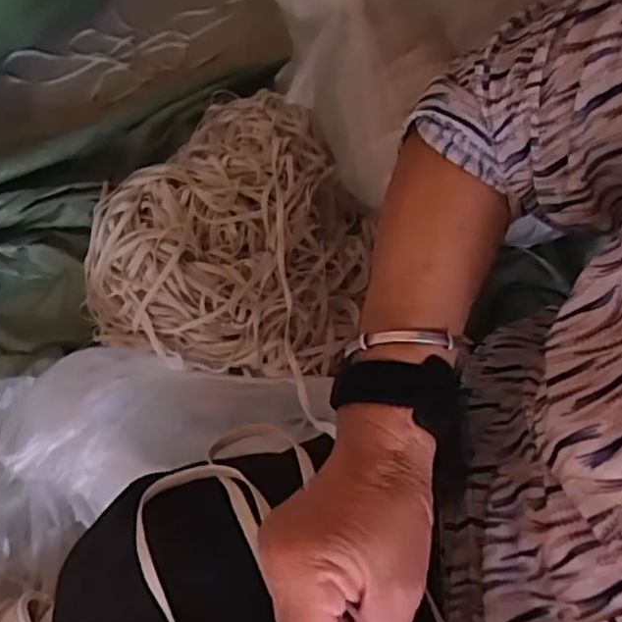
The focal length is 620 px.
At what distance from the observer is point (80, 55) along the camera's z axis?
1253 millimetres

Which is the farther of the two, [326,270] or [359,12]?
[326,270]

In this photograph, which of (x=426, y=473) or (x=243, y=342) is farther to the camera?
(x=243, y=342)

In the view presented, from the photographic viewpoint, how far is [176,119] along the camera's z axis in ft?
3.424

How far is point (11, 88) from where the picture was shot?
1.159 meters

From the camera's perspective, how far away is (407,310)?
1.081 ft

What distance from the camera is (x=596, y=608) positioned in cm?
28.0

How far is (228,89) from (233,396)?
24.71 inches

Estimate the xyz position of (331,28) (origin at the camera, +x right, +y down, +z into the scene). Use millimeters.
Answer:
(22, -308, 653)

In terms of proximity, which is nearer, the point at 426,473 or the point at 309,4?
the point at 426,473

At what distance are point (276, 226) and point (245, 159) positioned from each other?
10.9cm

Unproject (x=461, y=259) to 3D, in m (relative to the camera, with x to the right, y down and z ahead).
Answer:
(0.077, -0.028, 0.332)

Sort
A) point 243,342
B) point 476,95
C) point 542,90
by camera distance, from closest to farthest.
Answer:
point 542,90 → point 476,95 → point 243,342

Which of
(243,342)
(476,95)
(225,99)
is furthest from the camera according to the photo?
(225,99)

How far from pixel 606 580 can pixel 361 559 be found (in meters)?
0.096

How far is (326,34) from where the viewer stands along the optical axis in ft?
2.162

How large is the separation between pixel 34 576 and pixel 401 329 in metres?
0.593

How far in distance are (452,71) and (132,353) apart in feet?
1.853

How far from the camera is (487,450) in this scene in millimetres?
374

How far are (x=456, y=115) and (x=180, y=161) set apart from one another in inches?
24.05

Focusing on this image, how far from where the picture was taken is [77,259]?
0.922m

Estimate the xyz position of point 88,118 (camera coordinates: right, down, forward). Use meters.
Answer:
(-0.437, -0.379, 1.140)

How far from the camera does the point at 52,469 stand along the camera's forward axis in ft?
1.937
